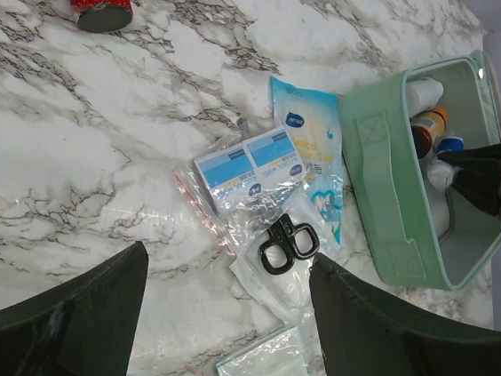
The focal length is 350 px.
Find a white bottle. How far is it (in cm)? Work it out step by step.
Location: (425, 92)
Edge pixels: (421, 79), (428, 109)
Span in pixels = sqrt((428 - 421)^2 + (109 - 79)^2) = 31 px
Physical span: about 3.9 cm
Distance = focal length * physical span / span in pixels = 350 * 3.9 / 31 = 44.0 cm
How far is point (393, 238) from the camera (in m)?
0.375
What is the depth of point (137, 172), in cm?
26.4
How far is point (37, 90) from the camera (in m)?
0.228
